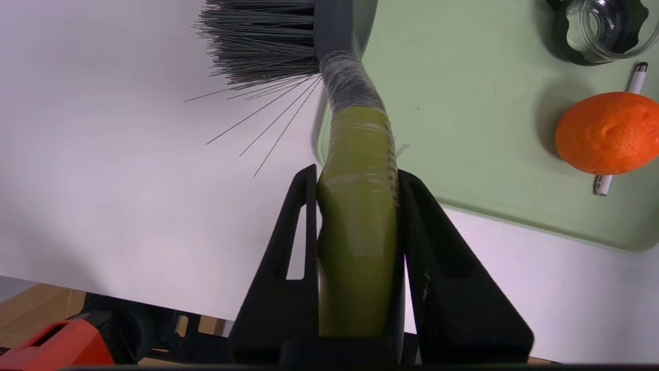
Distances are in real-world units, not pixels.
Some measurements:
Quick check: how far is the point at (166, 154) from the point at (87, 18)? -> About 138 mm
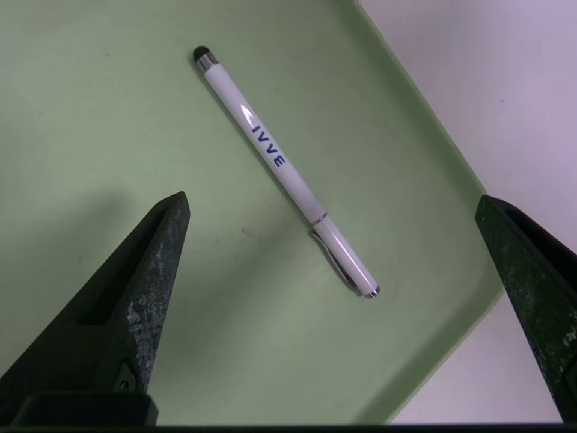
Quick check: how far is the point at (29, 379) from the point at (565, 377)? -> About 104 mm
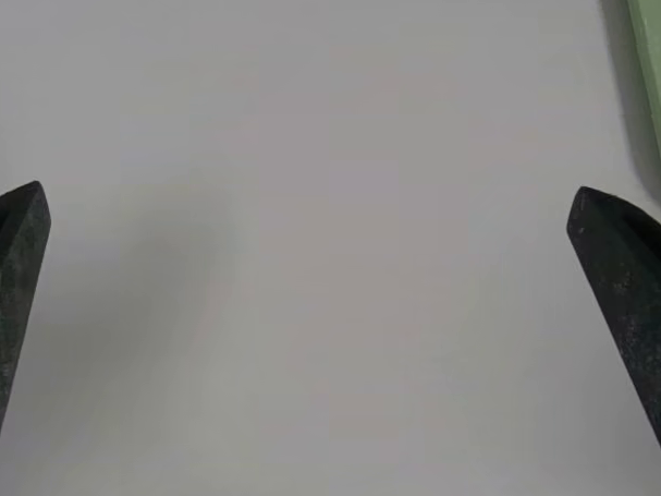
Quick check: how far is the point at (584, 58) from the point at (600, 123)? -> About 30 mm
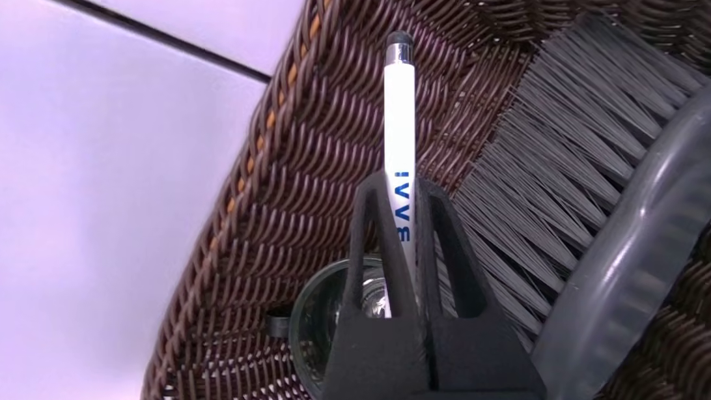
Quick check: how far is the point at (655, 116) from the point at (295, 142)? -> About 136 mm
